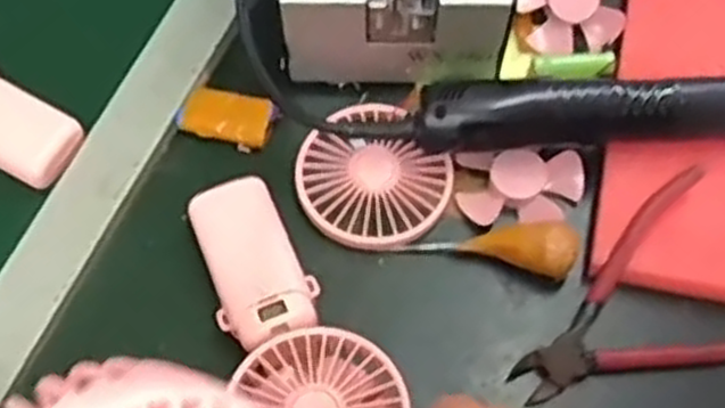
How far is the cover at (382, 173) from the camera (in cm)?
50.3
